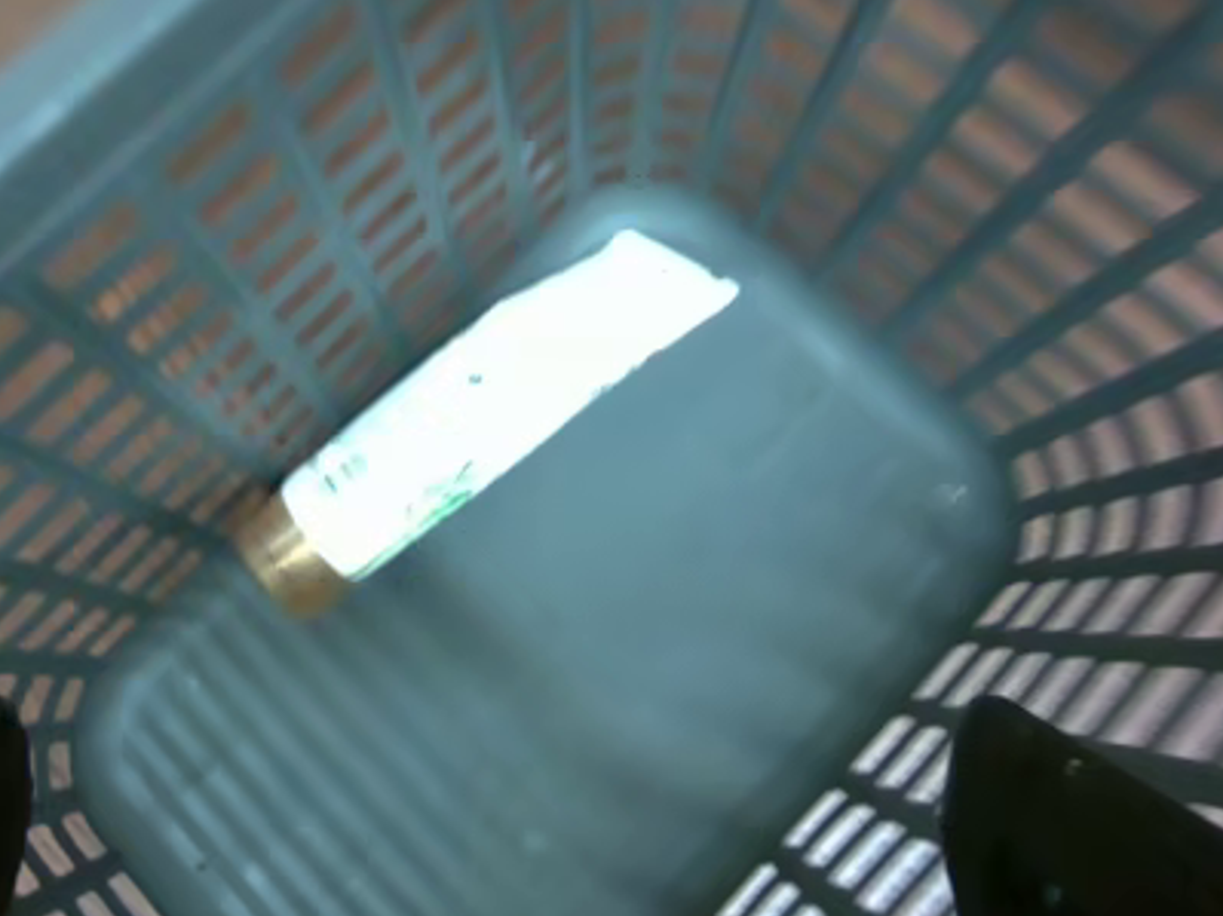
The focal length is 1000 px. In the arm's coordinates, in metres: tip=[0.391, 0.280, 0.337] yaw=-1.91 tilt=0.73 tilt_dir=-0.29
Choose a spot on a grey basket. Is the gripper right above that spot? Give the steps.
Grey basket: at (1062, 121)
Going straight down, the gripper lands at: (497, 699)
Error right in the image ~ 0.155 m
Error up in the image ~ 0.155 m
Image right, in the arm's axes = (cos(yaw), sin(yaw)) = (cos(-1.91), sin(-1.91)) = (-0.333, -0.943)
Image up, in the arm's axes = (-sin(yaw), cos(yaw)) = (0.943, -0.333)
Move = error right * image right + error up * image up = 0.155 * (-0.333, -0.943) + 0.155 * (0.943, -0.333) = (0.095, -0.198) m
Target = tip + move = (0.391, 0.280) + (0.095, -0.198) = (0.486, 0.082) m
Length of the move = sqrt(0.095**2 + (-0.198)**2) = 0.220 m
Lined up (within 0.02 m)? 0.220 >= 0.02, so no
